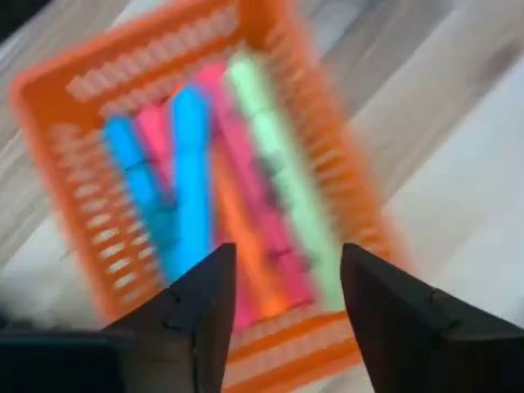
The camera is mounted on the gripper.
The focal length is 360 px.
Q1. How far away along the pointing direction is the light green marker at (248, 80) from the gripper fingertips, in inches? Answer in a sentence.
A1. The fingertips would draw even with the light green marker at (248, 80) after a forward move of 2.1 inches.

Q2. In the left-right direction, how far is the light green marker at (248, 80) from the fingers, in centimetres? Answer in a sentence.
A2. Measured left/right from the fingertips, the light green marker at (248, 80) sits 1.5 centimetres left.

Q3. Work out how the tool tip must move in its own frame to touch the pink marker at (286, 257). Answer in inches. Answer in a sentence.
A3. The hand-frame displacement from the fingertips to the pink marker at (286, 257) is 0.1 inches right, 0.9 inches down and 1.7 inches forward.

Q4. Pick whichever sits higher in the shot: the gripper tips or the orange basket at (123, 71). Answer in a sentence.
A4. The orange basket at (123, 71) is higher in the shot.

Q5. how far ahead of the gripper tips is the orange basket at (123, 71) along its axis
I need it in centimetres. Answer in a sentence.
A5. Depth-wise, along the approach, the orange basket at (123, 71) lies in front of the fingers by 7.0 centimetres.

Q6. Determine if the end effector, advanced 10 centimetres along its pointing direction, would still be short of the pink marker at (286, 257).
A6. no

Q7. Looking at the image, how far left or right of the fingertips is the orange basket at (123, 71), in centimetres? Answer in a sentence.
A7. Relative to the jaws, the side-to-side position of the orange basket at (123, 71) is 7.0 centimetres left.

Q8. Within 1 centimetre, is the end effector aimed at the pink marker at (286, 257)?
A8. no

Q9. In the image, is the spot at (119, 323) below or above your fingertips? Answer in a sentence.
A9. In the image, the spot at (119, 323) is below the fingertips.

